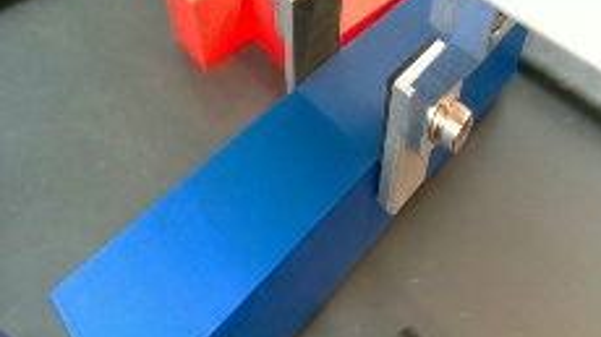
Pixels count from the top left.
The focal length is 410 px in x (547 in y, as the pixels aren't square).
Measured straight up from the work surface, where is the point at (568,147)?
Approximately 0 mm.
